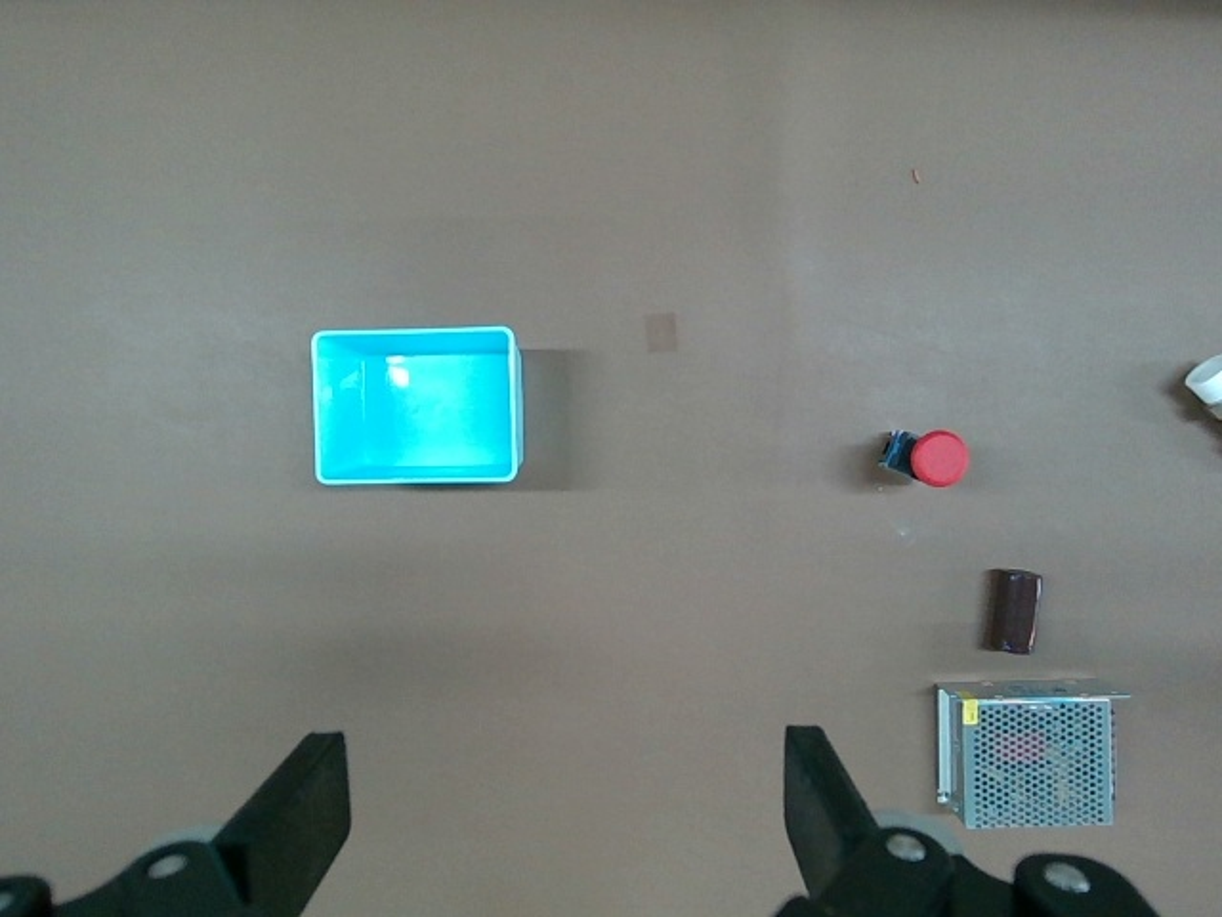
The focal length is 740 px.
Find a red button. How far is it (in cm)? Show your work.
Pixel: (940, 453)
Edges: (911, 458), (969, 458)
Apparent span = 969 - 911 = 58 px
Physical span ≈ 3.8 cm
Distance = focal length * physical span / apparent span = 740 * 3.8 / 58 = 48.5 cm
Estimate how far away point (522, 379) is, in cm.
58.2
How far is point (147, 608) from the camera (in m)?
0.599
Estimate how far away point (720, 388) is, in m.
0.577
